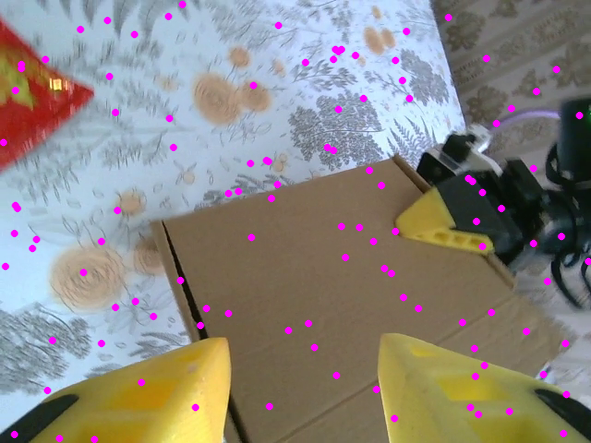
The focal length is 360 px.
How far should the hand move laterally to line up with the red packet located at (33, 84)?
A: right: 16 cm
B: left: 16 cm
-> B
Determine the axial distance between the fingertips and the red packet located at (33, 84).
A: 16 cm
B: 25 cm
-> A
